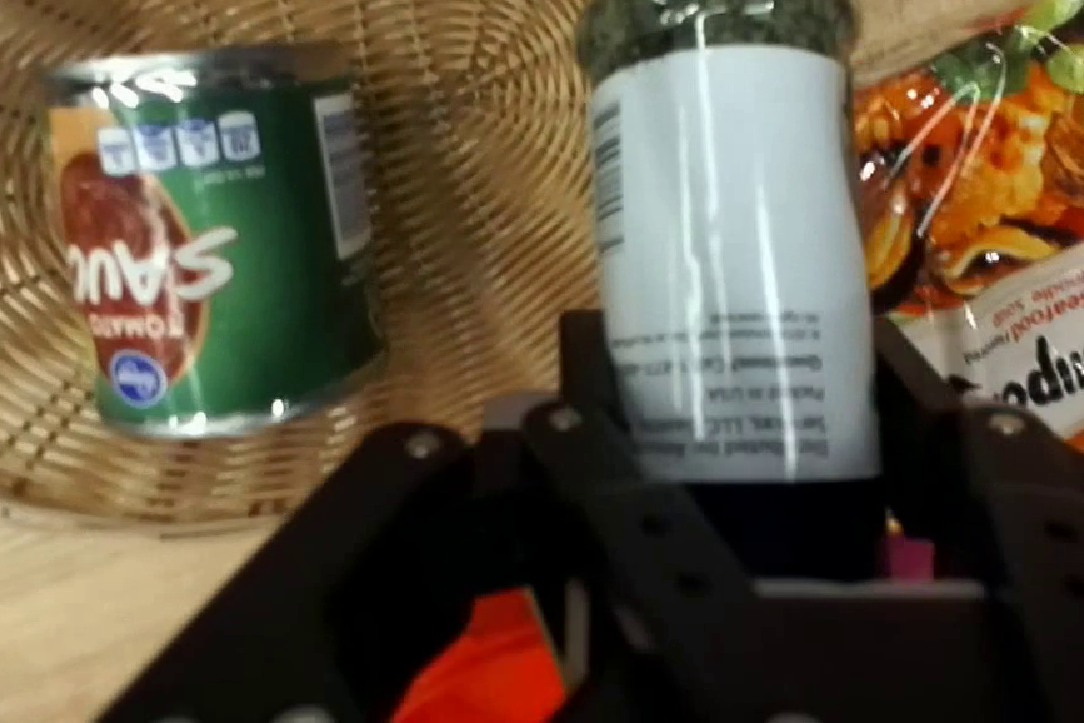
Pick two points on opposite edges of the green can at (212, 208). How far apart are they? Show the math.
Real size ~ 7.3 cm
Edges: (193, 52), (241, 435)
Size in pixels = sqrt((241 - 193)**2 + (435 - 52)**2) = 386 px
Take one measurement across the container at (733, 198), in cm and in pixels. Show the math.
Real size ~ 4.1 cm
Edges: (599, 280), (866, 262)
Size in pixels = sqrt((866 - 599)**2 + (280 - 262)**2) = 268 px
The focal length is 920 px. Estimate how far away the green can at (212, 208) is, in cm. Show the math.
Distance from the camera = focal length * real size / size in pixels = 920 * 7.3 / 386 = 17.4 cm
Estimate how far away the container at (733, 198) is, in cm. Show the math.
Distance from the camera = focal length * real size / size in pixels = 920 * 4.1 / 268 = 14.1 cm
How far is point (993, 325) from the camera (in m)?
0.229
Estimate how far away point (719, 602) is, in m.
0.084
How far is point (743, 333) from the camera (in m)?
0.131
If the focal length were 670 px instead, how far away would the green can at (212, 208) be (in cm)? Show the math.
Distance from the camera = focal length * real size / size in pixels = 670 * 7.3 / 386 = 12.7 cm
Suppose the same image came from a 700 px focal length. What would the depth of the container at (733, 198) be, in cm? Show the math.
Distance from the camera = focal length * real size / size in pixels = 700 * 4.1 / 268 = 10.7 cm
